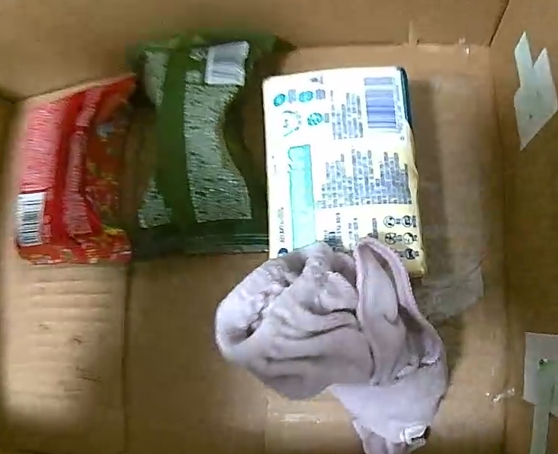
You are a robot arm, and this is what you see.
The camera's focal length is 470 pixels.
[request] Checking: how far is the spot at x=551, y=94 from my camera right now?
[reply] 16.0 cm
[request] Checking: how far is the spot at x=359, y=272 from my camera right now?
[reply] 16.8 cm
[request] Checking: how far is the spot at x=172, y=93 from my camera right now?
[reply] 22.0 cm
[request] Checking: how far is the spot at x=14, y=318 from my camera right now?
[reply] 27.3 cm
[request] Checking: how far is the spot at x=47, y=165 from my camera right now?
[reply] 25.1 cm
